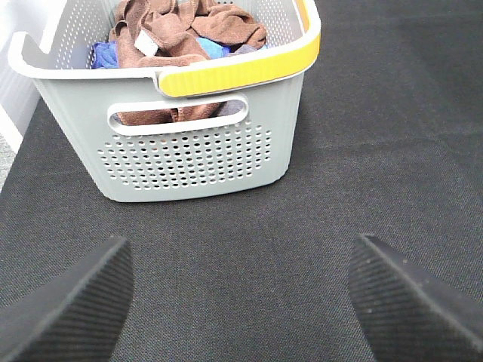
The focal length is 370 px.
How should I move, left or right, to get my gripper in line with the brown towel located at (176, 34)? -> Left
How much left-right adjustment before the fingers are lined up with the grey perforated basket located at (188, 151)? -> 1.9 in left
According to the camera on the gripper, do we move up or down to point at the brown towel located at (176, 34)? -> Up
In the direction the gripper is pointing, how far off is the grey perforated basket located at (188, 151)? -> 9.7 in
